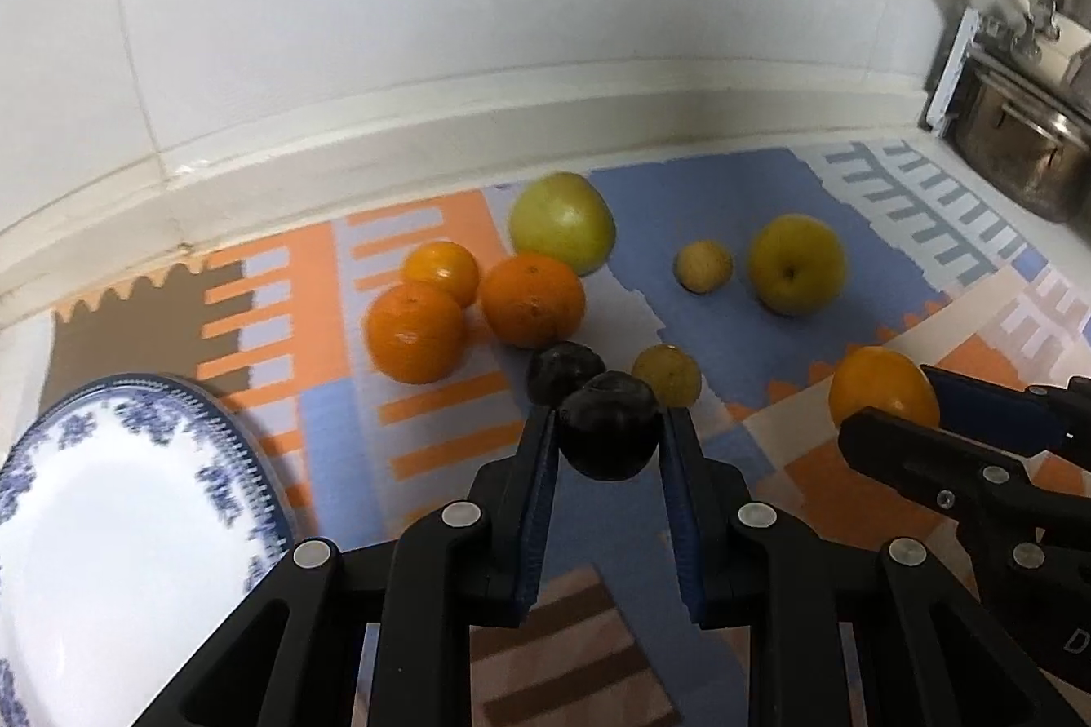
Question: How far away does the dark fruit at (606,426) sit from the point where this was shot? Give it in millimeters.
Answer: The camera is 115 millimeters from the dark fruit at (606,426).

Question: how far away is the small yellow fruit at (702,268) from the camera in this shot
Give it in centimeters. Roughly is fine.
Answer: The depth is 23 centimeters.

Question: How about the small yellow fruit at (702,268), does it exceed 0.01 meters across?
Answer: Yes.

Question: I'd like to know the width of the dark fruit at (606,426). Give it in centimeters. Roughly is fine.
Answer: My estimate is 3 centimeters.

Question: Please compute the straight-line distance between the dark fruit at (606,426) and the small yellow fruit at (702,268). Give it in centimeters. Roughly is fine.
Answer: Somewhere around 13 centimeters.

